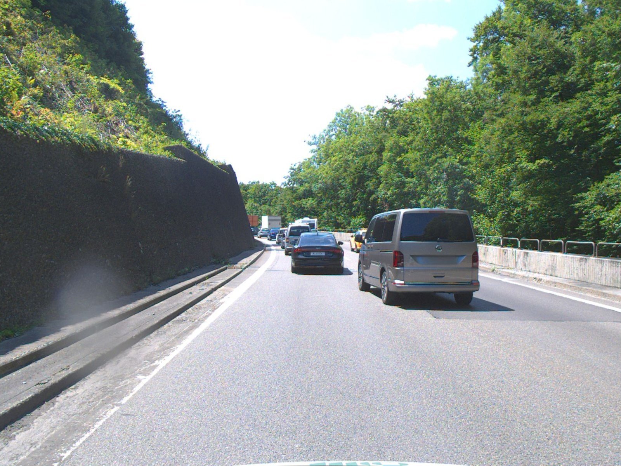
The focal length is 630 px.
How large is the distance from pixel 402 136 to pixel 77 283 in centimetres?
6783

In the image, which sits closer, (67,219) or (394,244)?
(67,219)

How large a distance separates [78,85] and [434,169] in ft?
86.6

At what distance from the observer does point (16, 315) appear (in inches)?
304

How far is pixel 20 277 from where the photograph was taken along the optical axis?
819cm

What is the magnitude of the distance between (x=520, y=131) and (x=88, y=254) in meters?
26.4

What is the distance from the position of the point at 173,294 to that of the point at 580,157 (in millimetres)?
24381

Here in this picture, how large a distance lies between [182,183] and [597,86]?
18914 millimetres

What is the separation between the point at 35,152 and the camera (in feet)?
32.4

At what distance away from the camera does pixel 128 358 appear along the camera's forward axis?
7437 mm

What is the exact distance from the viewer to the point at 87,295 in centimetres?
1033

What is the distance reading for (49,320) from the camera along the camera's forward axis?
28.2 ft

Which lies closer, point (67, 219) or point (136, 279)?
point (67, 219)

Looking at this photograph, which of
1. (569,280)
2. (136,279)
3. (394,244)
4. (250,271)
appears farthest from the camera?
(250,271)

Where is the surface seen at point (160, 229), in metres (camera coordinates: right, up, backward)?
(-4.00, 0.10, -16.76)

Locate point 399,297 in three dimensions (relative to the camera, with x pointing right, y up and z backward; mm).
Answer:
(1765, -1224, -12431)

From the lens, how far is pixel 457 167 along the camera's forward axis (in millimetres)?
46533

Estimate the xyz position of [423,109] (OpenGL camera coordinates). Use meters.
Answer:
(9.77, 10.14, -53.88)

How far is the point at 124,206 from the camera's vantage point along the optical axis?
13943mm

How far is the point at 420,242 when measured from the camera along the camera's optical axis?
1196 centimetres

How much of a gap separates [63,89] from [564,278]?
791 inches

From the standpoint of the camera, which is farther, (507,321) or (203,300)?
(203,300)

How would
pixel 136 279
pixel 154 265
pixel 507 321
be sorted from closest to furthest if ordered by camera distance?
pixel 507 321 → pixel 136 279 → pixel 154 265
